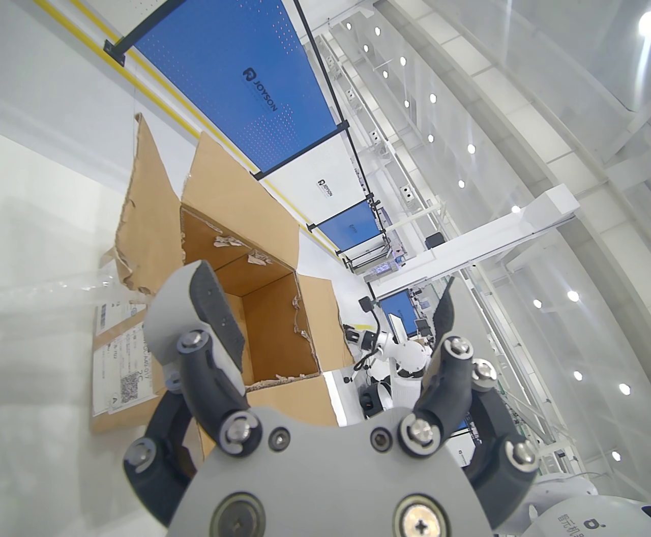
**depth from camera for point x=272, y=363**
51.9 centimetres.

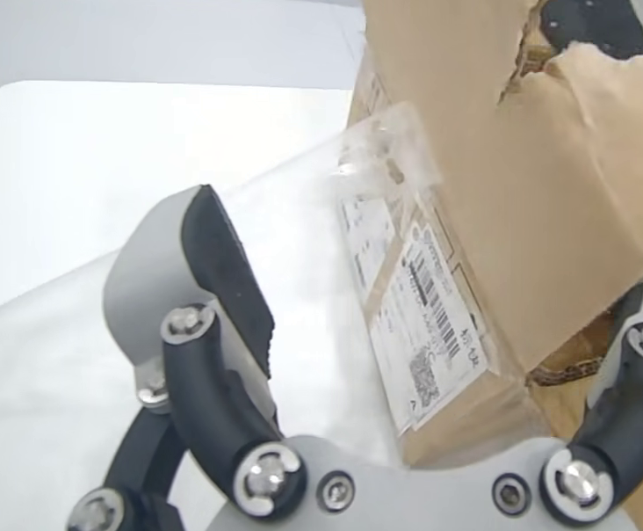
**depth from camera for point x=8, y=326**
30.9 centimetres.

